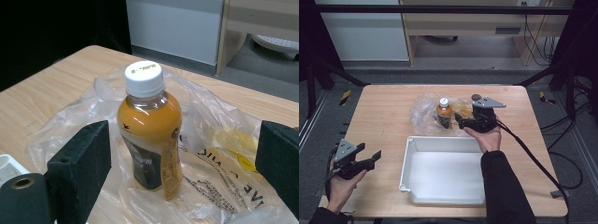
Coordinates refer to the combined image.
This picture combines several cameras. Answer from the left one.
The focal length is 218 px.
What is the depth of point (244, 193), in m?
0.261
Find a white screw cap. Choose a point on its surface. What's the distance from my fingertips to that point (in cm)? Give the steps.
Where the fingertips would meet: at (181, 132), depth ~ 11.2 cm
White screw cap: at (144, 81), depth ~ 16.0 cm
Forward = object depth - fingertip depth = 16.0 - 11.2 = 4.8 cm
Right of the fingertips ~ -2.4 cm
Down from the fingertips ~ -3.5 cm
Total distance = sqrt(forward**2 + right**2 + down**2) = sqrt(4.8**2 + (-2.4)**2 + (-3.5)**2) = 6.4 cm
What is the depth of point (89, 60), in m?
0.538
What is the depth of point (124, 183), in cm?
25.5
